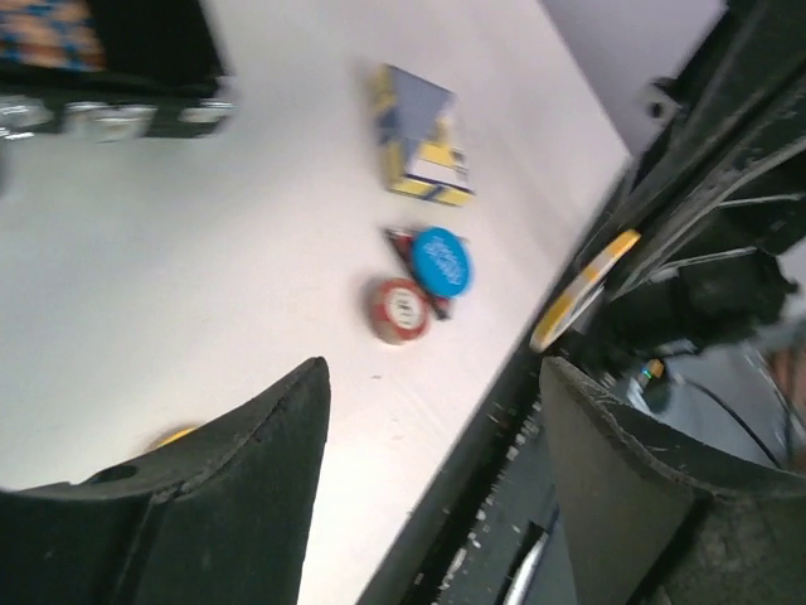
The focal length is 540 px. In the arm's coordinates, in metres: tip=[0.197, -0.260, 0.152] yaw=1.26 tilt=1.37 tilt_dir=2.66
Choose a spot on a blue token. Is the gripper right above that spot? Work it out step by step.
Blue token: at (440, 255)
Spot straight below the gripper: (226, 442)
Gap right in the picture ≈ 0.118 m
Gap up in the picture ≈ 0.137 m
Picture right, in the arm's axes = (cos(yaw), sin(yaw)) = (cos(1.26), sin(1.26)) = (0.306, 0.952)
Picture up, in the arm's axes = (-sin(yaw), cos(yaw)) = (-0.952, 0.306)
Move = gap right * picture right + gap up * picture up = 0.118 * (0.306, 0.952) + 0.137 * (-0.952, 0.306) = (-0.094, 0.154) m
New position = tip + move = (0.197, -0.260) + (-0.094, 0.154) = (0.103, -0.106) m
Length of the move = sqrt((-0.094)^2 + 0.154^2) = 0.180 m
Lined up (within 0.02 m)? 0.180 >= 0.02, so no
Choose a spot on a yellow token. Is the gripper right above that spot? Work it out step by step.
Yellow token: at (581, 293)
Spot straight below the gripper: (226, 442)
Gap right in the picture ≈ 0.017 m
Gap up in the picture ≈ 0.015 m
Picture right, in the arm's axes = (cos(yaw), sin(yaw)) = (cos(1.26), sin(1.26)) = (0.306, 0.952)
Picture up, in the arm's axes = (-sin(yaw), cos(yaw)) = (-0.952, 0.306)
Move = gap right * picture right + gap up * picture up = 0.017 * (0.306, 0.952) + 0.015 * (-0.952, 0.306) = (-0.009, 0.021) m
New position = tip + move = (0.197, -0.260) + (-0.009, 0.021) = (0.188, -0.239) m
Length of the move = sqrt((-0.009)^2 + 0.021^2) = 0.023 m
Lined up (within 0.02 m)? 0.023 >= 0.02, so no
